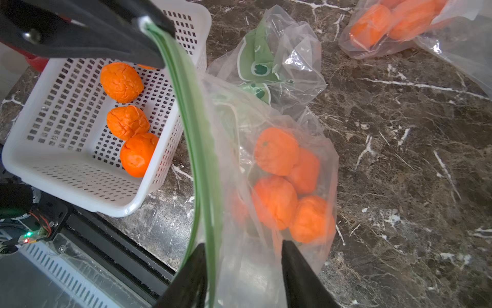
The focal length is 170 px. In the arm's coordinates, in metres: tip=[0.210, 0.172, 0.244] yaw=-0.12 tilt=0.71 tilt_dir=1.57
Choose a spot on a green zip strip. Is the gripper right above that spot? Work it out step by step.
Green zip strip: at (200, 142)
Spot straight below the gripper: (258, 214)
Gap right in the picture ≈ -0.017 m
Gap up in the picture ≈ 0.048 m
Picture right, in the arm's axes = (cos(yaw), sin(yaw)) = (cos(-0.12), sin(-0.12)) = (0.993, -0.120)
Picture up, in the arm's axes = (-sin(yaw), cos(yaw)) = (0.120, 0.993)
Move = gap right * picture right + gap up * picture up = -0.017 * (0.993, -0.120) + 0.048 * (0.120, 0.993) = (-0.011, 0.050) m
Goal = tip + move = (0.210, 0.172) + (-0.011, 0.050) = (0.199, 0.222) m
Distance to move = sqrt((-0.011)^2 + 0.050^2) = 0.051 m
Lined up (within 0.02 m)? 0.051 >= 0.02, so no
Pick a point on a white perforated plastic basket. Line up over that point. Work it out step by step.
White perforated plastic basket: at (62, 148)
Spot straight below the gripper: (258, 214)
Gap right in the picture ≈ -0.381 m
Gap up in the picture ≈ 0.112 m
Picture right, in the arm's axes = (cos(yaw), sin(yaw)) = (cos(-0.12), sin(-0.12)) = (0.993, -0.120)
Picture up, in the arm's axes = (-sin(yaw), cos(yaw)) = (0.120, 0.993)
Move = gap right * picture right + gap up * picture up = -0.381 * (0.993, -0.120) + 0.112 * (0.120, 0.993) = (-0.365, 0.157) m
Goal = tip + move = (0.210, 0.172) + (-0.365, 0.157) = (-0.155, 0.329) m
Distance to move = sqrt((-0.365)^2 + 0.157^2) = 0.397 m
Already lined up (within 0.02 m)? 0.397 >= 0.02, so no
